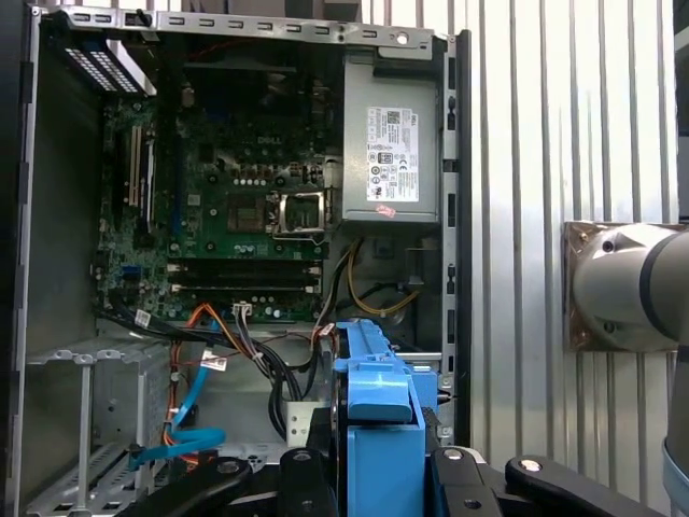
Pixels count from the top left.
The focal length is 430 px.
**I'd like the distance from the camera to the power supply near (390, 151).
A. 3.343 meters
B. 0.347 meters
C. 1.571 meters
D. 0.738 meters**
B.

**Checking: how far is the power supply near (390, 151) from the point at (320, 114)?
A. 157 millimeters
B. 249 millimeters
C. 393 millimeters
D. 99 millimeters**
A.

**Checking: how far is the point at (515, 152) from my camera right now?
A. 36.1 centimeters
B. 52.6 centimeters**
B.

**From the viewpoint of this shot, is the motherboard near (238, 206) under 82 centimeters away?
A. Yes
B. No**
A.

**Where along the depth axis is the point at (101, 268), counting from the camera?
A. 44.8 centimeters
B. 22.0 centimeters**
A.

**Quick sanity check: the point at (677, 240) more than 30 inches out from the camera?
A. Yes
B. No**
B.

